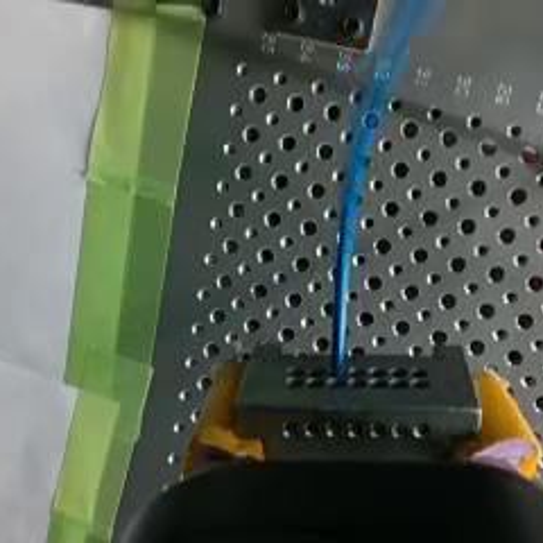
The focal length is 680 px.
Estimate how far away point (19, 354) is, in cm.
40.1
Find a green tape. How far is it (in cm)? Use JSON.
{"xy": [154, 35], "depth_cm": 35.2}
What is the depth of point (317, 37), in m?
0.332
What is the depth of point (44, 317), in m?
0.393
